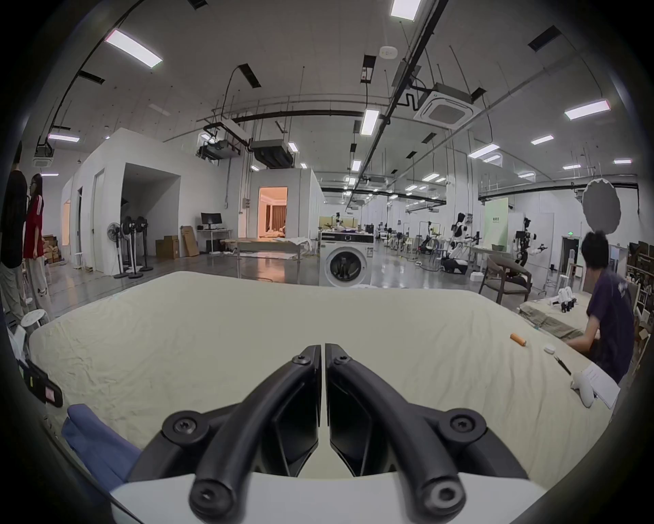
**Which of pixel [378, 270] and pixel [480, 230] is the camera farther from?**
Pixel [480, 230] sits farther back.

**Estimate the distance that separates pixel [470, 137] and pixel [392, 179].**
My estimate is 4.06 meters.

**Am I right that pixel [421, 156] is closer to the camera than pixel [470, 137], or not?**
Nope.

